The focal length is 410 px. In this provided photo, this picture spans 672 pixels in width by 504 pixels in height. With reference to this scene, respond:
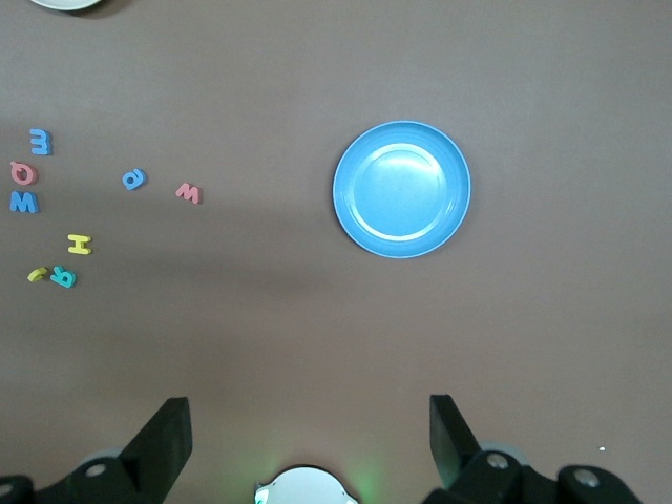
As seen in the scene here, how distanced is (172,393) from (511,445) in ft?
1.940

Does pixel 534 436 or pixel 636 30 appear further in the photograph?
pixel 534 436

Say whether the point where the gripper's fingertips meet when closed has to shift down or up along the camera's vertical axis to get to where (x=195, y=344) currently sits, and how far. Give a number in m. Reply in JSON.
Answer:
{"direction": "down", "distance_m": 0.092}

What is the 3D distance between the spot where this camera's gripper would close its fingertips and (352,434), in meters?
0.594

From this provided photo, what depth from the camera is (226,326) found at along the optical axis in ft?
2.182

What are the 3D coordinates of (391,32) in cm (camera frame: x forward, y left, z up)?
(55.5, -7.2, 30.5)

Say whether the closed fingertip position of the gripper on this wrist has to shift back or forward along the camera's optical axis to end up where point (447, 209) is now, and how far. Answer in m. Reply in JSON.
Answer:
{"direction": "forward", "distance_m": 0.432}

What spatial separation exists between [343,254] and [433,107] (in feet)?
0.820

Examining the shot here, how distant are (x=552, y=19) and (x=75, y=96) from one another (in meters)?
0.683

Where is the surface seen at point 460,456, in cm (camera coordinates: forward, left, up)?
(11.3, -3.4, -5.7)

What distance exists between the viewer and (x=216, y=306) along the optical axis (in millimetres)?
658

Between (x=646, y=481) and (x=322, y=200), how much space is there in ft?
2.413

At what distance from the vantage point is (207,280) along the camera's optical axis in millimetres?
649

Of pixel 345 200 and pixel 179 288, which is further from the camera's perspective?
pixel 179 288

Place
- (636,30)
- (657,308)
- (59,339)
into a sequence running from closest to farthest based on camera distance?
(636,30) → (657,308) → (59,339)

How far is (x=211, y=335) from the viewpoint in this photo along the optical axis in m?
0.670

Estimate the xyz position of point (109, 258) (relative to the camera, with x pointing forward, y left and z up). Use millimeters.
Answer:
(647, 366, -8)

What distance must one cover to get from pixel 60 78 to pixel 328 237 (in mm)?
454

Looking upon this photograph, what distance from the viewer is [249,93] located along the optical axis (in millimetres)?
581

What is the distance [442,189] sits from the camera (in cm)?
59.4

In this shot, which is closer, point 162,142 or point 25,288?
point 162,142

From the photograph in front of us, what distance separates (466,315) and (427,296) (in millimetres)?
70

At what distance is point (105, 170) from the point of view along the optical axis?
2.015ft

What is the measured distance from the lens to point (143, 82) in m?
0.582

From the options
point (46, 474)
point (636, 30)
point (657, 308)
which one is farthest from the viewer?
point (46, 474)

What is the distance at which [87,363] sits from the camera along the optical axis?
69.3 centimetres

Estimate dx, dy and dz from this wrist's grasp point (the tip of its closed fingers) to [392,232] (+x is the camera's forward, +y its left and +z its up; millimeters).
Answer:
(447, -91, 91)
